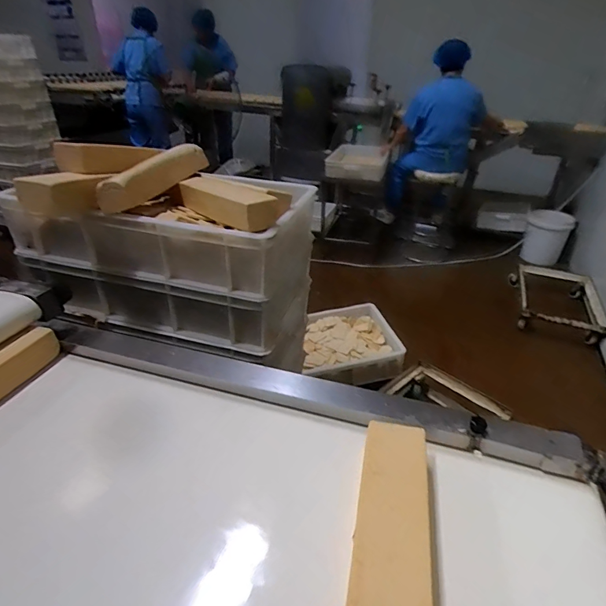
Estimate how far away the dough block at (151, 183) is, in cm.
89.7
